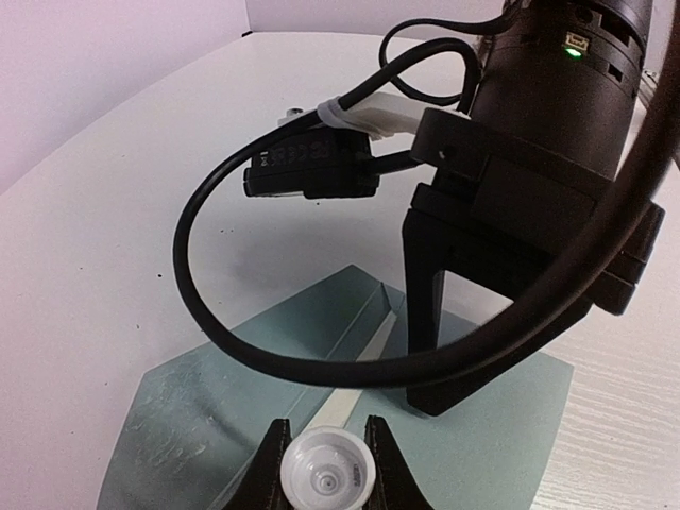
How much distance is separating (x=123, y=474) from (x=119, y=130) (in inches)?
15.12

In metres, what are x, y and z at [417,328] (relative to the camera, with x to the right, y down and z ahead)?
(0.030, 0.028, 0.122)

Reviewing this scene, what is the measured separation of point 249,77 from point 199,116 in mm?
112

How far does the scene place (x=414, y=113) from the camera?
106 mm

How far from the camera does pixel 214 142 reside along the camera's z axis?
312mm

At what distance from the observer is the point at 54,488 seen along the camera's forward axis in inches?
4.50

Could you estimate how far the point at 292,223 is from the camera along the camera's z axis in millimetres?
227

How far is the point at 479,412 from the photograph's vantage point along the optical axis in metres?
0.135

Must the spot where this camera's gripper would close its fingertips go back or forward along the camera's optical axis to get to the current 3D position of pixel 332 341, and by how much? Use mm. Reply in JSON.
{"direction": "forward", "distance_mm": 73}

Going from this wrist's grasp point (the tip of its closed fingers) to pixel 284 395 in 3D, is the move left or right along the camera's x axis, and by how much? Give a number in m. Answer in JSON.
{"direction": "left", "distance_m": 0.020}

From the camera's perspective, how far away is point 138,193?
26.9 centimetres

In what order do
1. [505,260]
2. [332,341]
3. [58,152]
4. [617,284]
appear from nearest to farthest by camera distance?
1. [617,284]
2. [505,260]
3. [332,341]
4. [58,152]

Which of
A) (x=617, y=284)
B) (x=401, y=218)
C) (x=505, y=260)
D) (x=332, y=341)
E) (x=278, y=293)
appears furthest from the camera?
(x=401, y=218)

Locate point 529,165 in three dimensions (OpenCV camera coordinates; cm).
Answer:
(4.4, -1.8, 7.0)

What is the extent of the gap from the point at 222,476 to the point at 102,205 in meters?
0.244

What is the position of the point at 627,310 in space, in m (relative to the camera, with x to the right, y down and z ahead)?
(0.171, 0.036, 0.157)

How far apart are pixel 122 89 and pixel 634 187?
0.612 meters

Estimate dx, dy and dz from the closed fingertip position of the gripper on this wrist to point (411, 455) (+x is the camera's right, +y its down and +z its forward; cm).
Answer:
(3.3, 3.0, 3.3)

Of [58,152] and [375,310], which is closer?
[375,310]

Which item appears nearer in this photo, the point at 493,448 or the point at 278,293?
the point at 493,448

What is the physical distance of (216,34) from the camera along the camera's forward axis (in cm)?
59.5

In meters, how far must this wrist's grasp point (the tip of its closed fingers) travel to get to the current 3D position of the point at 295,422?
0.052

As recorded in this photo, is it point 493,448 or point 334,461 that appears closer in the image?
point 334,461

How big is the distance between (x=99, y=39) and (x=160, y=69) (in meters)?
0.134

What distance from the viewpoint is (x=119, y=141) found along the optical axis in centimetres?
34.8

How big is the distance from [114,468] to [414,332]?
0.147 metres

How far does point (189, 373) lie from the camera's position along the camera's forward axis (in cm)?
15.7
